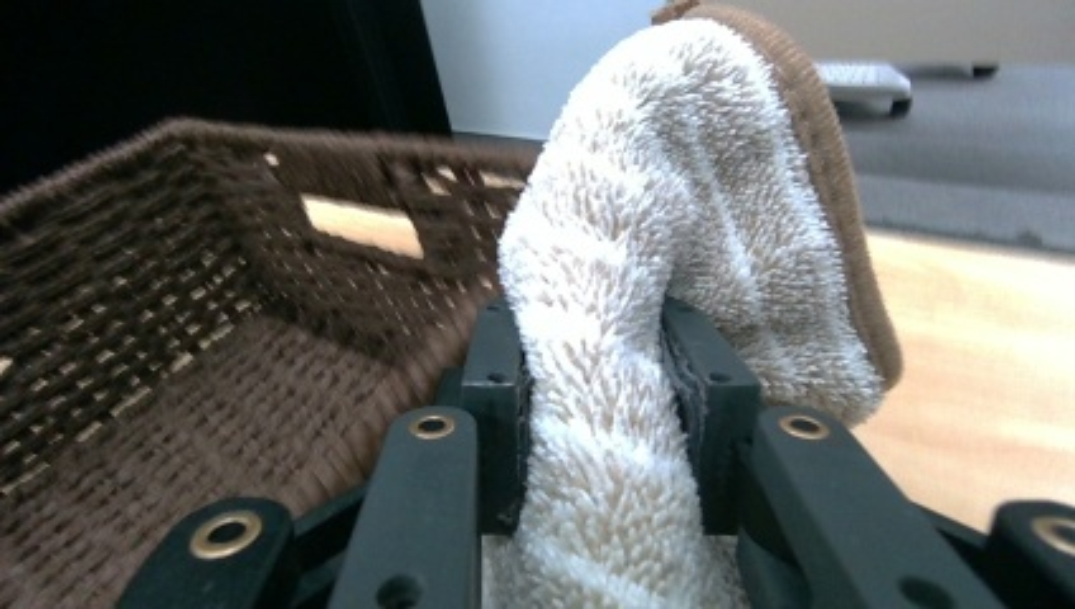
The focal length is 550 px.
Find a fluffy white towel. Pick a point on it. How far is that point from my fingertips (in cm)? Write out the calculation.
Where the fingertips would meet: at (579, 346), depth ≈ 11.2 cm
Fluffy white towel: at (685, 216), depth ≈ 9.3 cm
Forward = object depth − fingertip depth = 9.3 − 11.2 = -1.9 cm
Right of the fingertips ≈ 1.6 cm
Down from the fingertips ≈ -2.3 cm
Straight-line distance = √(forward² + right² + down²) = √((-1.9)² + 1.6² + (-2.3)²) = 3.4 cm
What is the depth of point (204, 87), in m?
1.095
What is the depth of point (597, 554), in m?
0.076
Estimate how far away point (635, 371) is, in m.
0.084
